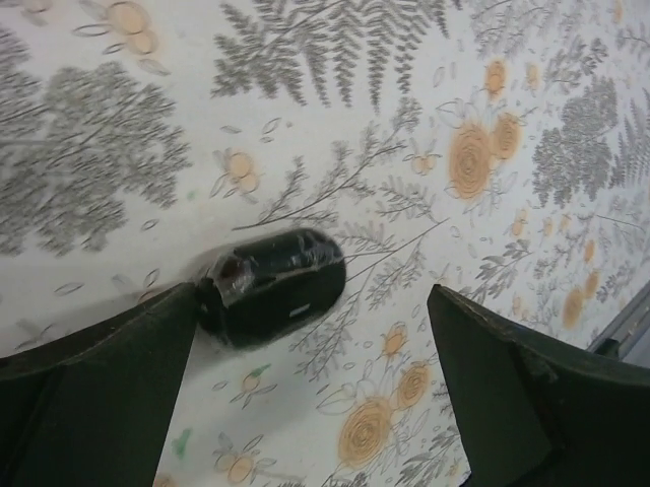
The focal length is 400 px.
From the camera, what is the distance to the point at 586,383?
0.211 ft

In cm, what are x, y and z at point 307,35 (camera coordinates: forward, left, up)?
(16.6, 0.4, 8.9)

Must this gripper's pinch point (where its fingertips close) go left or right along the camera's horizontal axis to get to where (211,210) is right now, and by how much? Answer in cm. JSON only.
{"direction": "left", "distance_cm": 3.9}

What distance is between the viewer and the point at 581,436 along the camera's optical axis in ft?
0.215

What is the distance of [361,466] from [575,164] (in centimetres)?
29.1

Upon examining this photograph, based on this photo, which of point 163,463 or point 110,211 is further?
point 163,463

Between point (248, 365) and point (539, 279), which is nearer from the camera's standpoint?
point (248, 365)

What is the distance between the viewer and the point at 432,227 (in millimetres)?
232

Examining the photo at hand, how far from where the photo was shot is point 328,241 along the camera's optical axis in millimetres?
165

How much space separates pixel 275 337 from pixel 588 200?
1.108 ft

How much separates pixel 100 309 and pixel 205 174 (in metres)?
0.061

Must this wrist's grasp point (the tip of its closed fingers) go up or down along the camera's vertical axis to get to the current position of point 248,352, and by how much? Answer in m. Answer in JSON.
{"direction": "down", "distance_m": 0.028}

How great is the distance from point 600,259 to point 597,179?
0.280ft

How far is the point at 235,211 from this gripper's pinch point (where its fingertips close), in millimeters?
46

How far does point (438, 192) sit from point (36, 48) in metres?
0.193

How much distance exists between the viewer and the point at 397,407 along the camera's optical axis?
239 millimetres

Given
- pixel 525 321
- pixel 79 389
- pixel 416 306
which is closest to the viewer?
pixel 79 389

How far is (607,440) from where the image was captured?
61 millimetres

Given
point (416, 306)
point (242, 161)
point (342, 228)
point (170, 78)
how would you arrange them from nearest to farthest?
point (170, 78), point (242, 161), point (342, 228), point (416, 306)

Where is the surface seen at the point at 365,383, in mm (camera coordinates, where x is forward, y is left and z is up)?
(219, -26, -75)

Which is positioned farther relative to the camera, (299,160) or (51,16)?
(299,160)

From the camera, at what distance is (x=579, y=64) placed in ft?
1.007

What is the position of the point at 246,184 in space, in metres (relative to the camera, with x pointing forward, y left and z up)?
(0.161, 0.028, 0.025)

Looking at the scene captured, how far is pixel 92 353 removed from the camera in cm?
8.3

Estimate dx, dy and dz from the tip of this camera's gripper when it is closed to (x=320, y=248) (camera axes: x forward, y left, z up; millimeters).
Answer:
(10, -3, 18)

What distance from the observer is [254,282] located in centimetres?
14.2

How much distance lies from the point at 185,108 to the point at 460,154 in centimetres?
16.4
